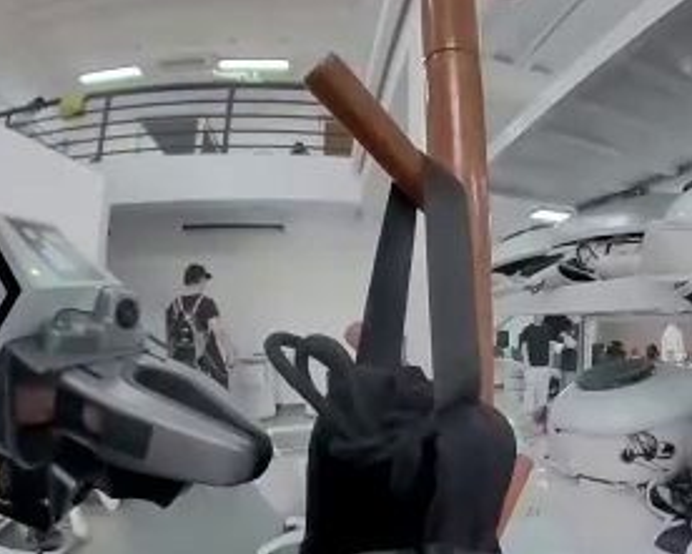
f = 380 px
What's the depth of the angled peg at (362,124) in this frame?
16.0 cm
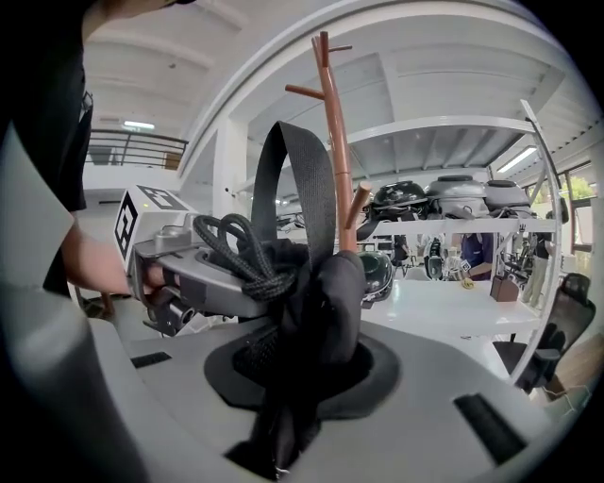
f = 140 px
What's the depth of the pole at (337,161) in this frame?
23.9 cm
